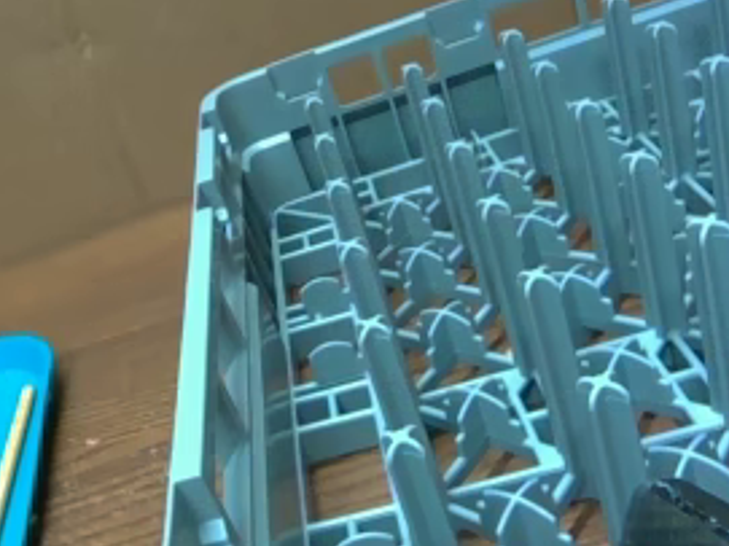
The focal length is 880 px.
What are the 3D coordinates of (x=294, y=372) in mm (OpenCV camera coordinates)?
(-34, 46, 415)

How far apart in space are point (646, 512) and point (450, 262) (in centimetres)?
35.3

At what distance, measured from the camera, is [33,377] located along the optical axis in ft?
1.539

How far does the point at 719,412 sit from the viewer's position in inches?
12.20

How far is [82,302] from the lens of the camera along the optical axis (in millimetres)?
549

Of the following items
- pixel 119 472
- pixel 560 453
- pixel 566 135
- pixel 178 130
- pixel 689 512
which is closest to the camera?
pixel 689 512

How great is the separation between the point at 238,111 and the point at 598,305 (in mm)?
223

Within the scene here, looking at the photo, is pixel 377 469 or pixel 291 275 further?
pixel 291 275

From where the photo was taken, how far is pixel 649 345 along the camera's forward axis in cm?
36.2

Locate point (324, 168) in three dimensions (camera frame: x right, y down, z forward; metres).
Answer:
(-0.024, -0.060, 0.499)

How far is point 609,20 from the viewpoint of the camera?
456mm

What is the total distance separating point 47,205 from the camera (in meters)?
0.623

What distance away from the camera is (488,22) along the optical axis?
0.498 meters

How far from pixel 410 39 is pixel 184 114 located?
18.3 cm

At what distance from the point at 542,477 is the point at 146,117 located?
39.3 cm

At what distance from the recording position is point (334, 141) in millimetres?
502

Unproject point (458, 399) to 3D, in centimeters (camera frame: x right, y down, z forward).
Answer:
(3.6, 5.0, 36.6)

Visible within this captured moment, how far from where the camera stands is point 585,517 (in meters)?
0.315

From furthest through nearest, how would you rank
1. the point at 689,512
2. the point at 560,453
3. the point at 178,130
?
the point at 178,130 > the point at 560,453 > the point at 689,512

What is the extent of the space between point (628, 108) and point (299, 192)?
0.181m

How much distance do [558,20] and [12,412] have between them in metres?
0.377

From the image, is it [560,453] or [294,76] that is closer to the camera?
[560,453]

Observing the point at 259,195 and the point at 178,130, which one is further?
the point at 178,130
